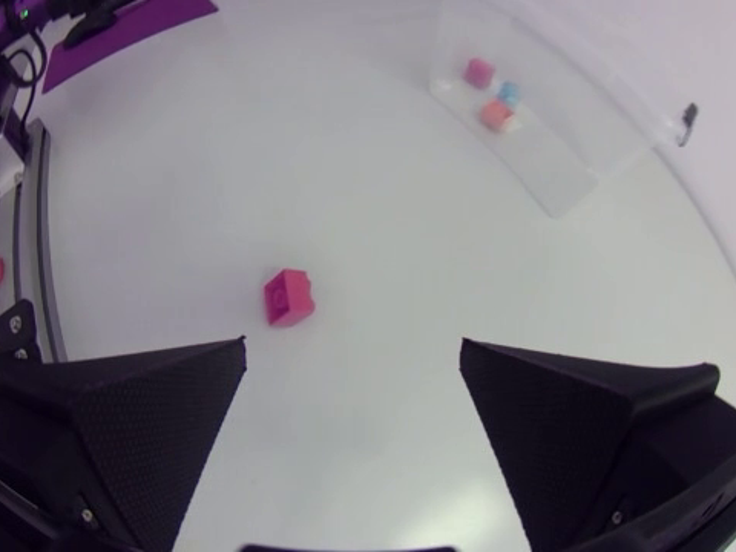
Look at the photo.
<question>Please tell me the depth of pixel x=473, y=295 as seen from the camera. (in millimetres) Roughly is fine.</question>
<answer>The camera is 285 mm from pixel x=473, y=295.</answer>
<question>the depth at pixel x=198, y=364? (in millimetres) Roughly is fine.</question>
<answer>It's roughly 83 mm from the lens.</answer>
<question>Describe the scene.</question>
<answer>A pink block sits on a pale surface between two black gripper fingers. Toward the upper right is a see-through bin holding a few small colourful pieces. Part of a purple sheet and some dark cables show at the upper left.</answer>
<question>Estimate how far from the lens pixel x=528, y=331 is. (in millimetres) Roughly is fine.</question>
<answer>I'd estimate 278 mm.</answer>
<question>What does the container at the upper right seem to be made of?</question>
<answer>Clear plastic</answer>
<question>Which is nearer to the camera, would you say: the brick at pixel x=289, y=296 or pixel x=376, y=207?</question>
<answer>The brick at pixel x=289, y=296, I think.</answer>
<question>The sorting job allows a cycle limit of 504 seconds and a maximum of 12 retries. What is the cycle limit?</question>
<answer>The cycle limit is 504 seconds.</answer>
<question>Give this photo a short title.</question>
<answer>Gripper above a small block</answer>
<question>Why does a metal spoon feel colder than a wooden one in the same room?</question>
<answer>Metal conducts heat away from your hand faster than wood does.</answer>
